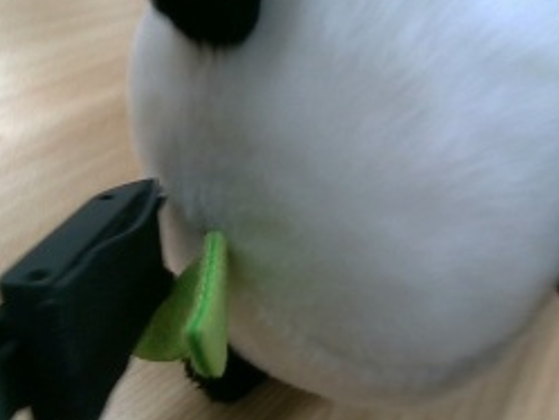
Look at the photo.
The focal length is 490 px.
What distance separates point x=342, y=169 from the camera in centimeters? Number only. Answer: 8.1
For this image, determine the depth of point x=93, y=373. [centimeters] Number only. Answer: 7.4
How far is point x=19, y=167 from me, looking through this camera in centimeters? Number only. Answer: 18.0
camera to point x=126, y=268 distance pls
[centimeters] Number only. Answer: 8.2
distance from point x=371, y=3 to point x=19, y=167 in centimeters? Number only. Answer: 15.1
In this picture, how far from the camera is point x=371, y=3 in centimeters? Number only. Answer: 7.5
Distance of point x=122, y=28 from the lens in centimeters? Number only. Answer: 25.2
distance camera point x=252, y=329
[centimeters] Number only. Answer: 10.3
